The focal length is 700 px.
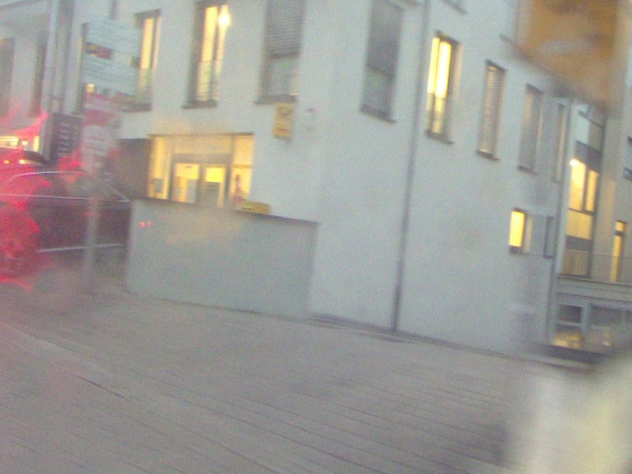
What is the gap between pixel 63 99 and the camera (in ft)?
68.3

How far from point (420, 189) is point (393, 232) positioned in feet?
4.66

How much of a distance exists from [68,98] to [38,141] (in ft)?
6.71

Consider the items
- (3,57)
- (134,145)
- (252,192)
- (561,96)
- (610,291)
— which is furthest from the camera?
(3,57)

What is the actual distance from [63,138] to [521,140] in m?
12.7

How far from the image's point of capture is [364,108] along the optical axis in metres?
15.0

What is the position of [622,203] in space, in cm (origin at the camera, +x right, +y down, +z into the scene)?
(1172, -123, 2580)

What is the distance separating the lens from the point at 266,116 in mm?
15242

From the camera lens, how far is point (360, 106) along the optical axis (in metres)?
14.7

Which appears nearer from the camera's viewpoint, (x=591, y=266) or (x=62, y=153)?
(x=62, y=153)

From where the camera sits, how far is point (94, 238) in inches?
416

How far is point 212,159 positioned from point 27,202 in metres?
5.90

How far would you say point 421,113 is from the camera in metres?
16.4

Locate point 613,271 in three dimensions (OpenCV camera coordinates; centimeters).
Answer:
(1127, 124, 2547)

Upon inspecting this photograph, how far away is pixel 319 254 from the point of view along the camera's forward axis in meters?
14.1

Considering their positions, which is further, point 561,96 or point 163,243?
point 163,243

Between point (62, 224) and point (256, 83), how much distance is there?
5.61 metres

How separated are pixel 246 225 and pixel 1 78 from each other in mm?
15266

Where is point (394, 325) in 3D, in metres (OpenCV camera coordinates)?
(1.87, 1.98, 16.12)

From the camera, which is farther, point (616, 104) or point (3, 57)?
point (3, 57)

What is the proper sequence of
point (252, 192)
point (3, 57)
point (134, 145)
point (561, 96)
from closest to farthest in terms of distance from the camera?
point (561, 96)
point (252, 192)
point (134, 145)
point (3, 57)

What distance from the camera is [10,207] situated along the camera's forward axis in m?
11.1

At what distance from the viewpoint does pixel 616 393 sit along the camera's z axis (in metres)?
3.40
